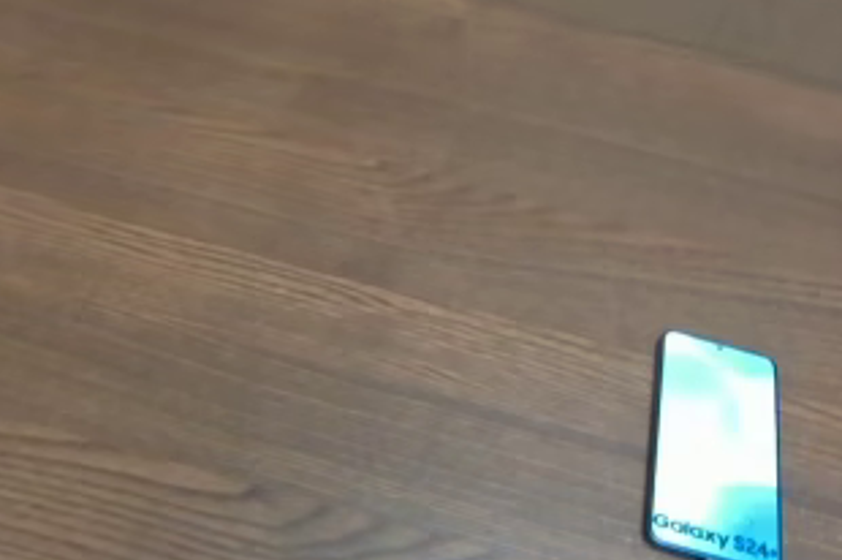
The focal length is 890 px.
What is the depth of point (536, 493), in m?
0.502
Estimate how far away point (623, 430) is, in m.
0.534
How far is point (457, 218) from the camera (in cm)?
62.2
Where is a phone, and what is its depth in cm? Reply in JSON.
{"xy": [712, 515], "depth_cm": 49.8}
